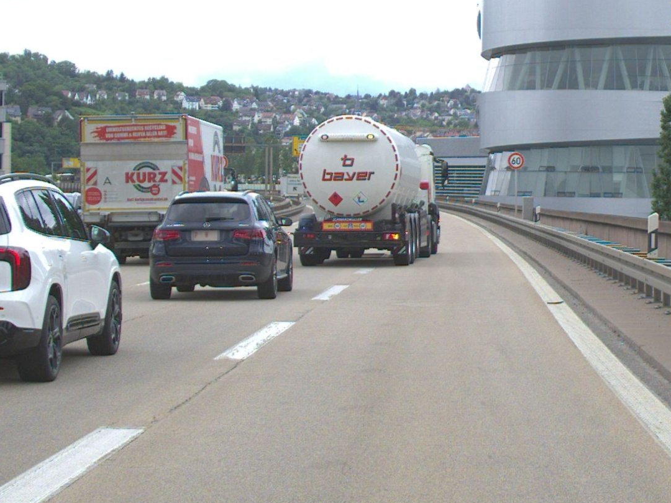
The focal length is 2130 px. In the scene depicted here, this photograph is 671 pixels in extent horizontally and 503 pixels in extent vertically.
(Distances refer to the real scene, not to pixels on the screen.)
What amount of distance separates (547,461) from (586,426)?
76.0 inches

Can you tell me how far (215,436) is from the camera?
13.6 meters

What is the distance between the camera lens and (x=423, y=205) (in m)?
51.2

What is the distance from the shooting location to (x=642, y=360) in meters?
19.8

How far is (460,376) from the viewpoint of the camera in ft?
59.8

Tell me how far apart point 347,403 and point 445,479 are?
13.7 ft

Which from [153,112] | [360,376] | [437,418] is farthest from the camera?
[153,112]

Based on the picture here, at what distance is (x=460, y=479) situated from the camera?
1162cm

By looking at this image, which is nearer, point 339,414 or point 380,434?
point 380,434

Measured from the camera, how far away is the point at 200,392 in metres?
16.6

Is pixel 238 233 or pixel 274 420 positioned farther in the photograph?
pixel 238 233

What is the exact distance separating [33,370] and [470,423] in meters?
3.62

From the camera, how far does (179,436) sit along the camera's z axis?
44.8 ft

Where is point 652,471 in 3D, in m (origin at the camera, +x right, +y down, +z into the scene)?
(1.81, 1.25, 12.10)

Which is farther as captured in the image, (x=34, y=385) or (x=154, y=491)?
(x=34, y=385)

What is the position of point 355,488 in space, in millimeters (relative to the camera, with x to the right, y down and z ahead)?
(107, 1237, 11204)

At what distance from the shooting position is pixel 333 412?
15202mm

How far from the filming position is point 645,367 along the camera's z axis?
1922 centimetres

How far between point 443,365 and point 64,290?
387cm

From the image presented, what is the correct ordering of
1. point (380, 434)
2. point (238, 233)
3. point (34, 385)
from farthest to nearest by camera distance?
1. point (238, 233)
2. point (34, 385)
3. point (380, 434)

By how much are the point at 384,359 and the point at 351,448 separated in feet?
22.1

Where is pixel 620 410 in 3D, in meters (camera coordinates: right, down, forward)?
(2.08, 1.15, 15.47)

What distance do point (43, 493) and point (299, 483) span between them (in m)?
1.41
